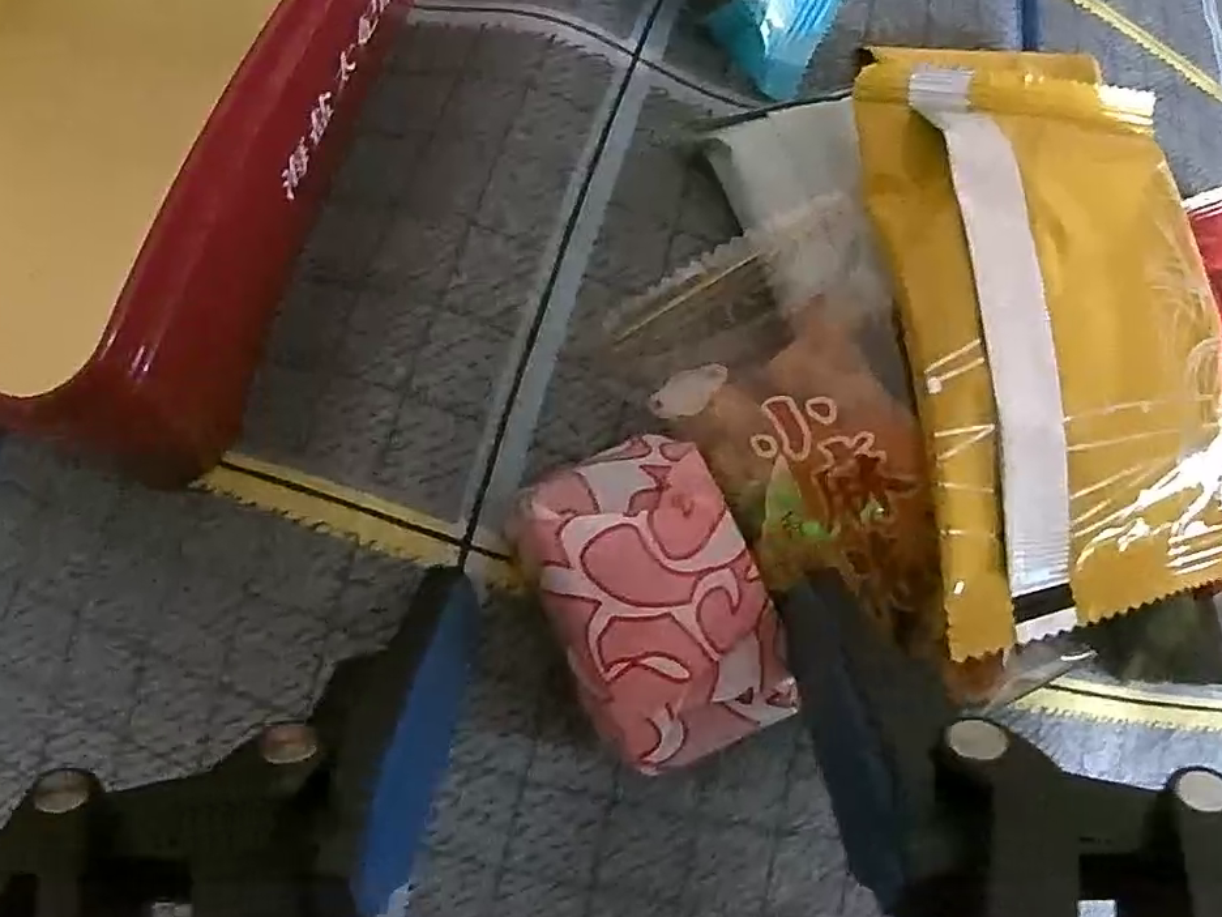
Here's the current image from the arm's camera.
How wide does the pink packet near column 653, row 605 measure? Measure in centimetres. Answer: 3.3 centimetres
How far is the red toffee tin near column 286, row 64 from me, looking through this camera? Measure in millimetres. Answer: 108 millimetres
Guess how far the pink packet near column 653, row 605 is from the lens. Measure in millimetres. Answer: 116 millimetres
